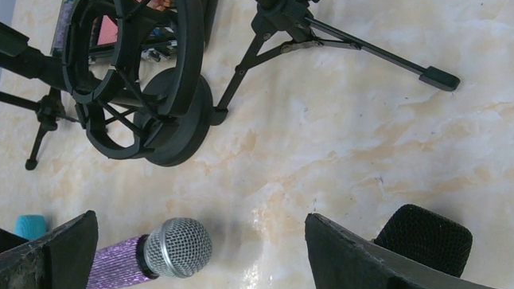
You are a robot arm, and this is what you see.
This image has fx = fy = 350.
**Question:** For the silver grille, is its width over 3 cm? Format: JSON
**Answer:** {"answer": true}

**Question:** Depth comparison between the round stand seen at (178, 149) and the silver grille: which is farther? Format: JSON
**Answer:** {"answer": "round stand"}

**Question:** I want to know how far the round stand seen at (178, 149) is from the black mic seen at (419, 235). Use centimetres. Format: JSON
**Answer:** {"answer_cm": 23.0}

